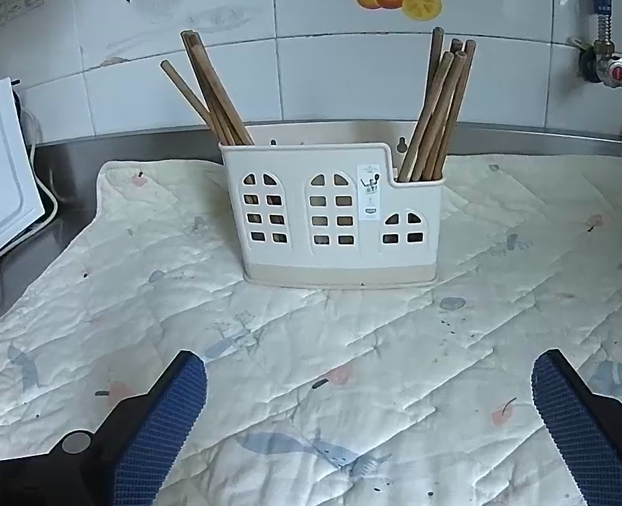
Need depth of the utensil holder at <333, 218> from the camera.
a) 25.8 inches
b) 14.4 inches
b

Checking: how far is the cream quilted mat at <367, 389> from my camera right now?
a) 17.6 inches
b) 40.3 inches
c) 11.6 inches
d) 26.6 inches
c

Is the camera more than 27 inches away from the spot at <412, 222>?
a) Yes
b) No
b

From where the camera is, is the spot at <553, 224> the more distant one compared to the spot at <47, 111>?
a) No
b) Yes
a

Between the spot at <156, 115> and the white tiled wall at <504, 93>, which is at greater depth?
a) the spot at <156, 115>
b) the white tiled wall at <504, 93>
a

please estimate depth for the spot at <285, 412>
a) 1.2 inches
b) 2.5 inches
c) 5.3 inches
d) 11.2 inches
d

